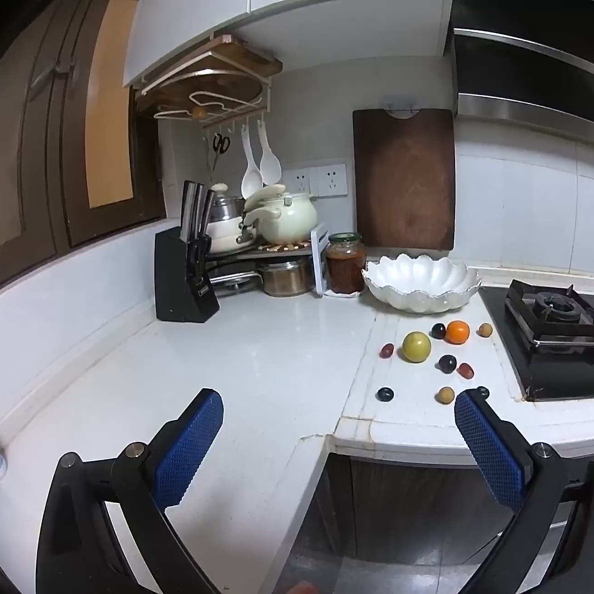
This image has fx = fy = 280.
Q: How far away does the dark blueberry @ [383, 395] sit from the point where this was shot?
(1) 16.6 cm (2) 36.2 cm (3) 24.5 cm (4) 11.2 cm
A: 2
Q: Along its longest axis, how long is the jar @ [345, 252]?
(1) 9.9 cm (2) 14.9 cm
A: 2
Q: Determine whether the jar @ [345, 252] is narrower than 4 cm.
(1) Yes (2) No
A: 2
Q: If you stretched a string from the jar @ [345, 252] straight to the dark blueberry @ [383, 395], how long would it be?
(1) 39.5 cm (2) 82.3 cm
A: 1
